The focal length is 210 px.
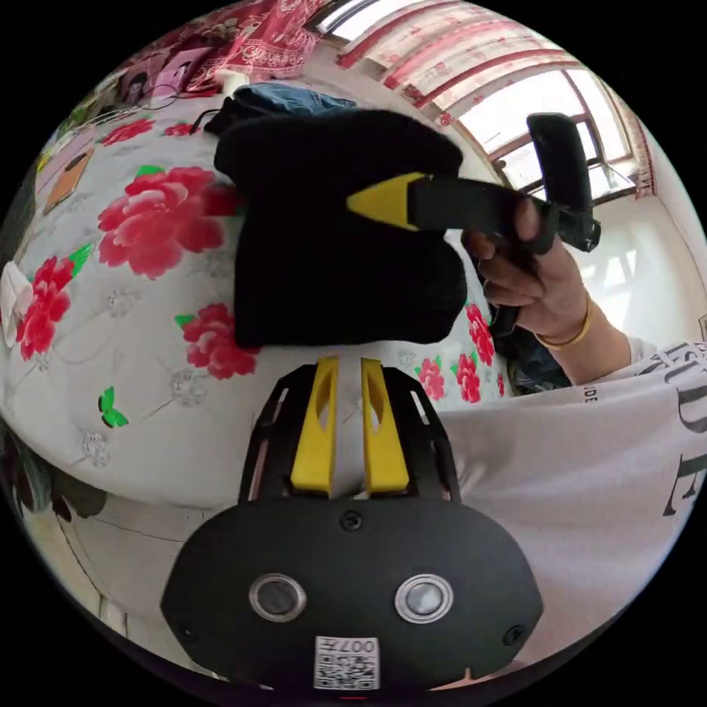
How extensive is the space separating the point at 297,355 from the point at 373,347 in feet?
0.47

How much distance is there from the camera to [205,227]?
0.702 ft

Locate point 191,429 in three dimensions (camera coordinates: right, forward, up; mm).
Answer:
(-176, 170, -74)

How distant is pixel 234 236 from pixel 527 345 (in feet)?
3.51

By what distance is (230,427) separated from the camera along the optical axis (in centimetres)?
19.7

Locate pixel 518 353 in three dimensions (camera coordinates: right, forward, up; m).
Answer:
(0.720, 0.754, 0.027)

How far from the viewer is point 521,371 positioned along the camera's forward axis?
0.81 metres

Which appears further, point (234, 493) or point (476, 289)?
point (476, 289)

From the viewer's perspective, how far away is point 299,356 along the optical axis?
26.8 centimetres

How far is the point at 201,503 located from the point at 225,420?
0.364 feet

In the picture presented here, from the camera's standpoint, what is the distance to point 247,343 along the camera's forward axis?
0.747ft

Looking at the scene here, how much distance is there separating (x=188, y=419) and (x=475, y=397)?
67.9cm

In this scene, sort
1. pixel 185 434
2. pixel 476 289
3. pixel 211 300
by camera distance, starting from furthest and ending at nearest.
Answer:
pixel 476 289 → pixel 211 300 → pixel 185 434

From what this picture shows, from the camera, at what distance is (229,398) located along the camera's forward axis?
204mm

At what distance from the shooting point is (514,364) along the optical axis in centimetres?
82.2

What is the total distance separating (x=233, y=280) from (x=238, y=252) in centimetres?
4.1

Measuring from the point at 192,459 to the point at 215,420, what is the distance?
5.2 centimetres

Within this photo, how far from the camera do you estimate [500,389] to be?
2.403 feet

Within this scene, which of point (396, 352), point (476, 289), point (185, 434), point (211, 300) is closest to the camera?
point (185, 434)

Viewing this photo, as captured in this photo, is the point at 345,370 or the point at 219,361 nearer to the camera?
the point at 219,361

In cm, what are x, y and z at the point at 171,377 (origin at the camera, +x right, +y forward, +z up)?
(-20.1, 16.9, -1.9)

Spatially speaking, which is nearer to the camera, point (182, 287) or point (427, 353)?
point (182, 287)

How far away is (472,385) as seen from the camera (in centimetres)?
57.2
